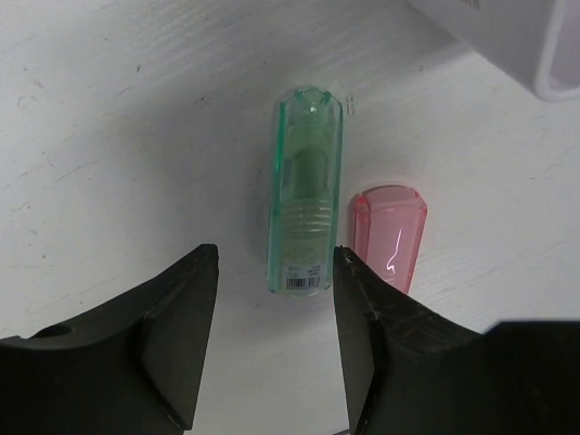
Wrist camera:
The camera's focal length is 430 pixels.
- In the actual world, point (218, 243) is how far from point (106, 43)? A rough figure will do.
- 82 mm
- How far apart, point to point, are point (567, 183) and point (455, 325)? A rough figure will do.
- 131 mm
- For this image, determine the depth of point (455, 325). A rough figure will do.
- 80 mm
